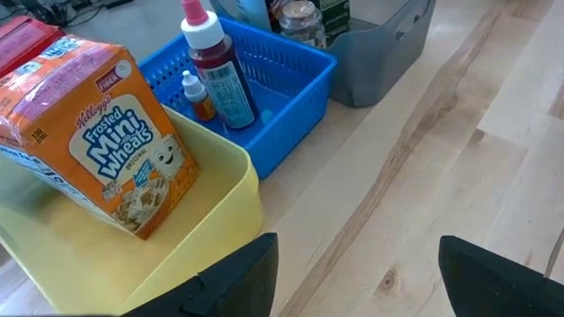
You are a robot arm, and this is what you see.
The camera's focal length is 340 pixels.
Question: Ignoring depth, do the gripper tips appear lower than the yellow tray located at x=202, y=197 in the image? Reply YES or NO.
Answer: YES.

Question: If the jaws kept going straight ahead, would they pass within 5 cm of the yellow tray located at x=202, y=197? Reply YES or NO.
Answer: NO.

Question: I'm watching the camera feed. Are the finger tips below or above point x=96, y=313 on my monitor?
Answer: In the frame, the finger tips are above point x=96, y=313.

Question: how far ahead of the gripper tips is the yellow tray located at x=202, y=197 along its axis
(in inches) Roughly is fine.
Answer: 6 in more.

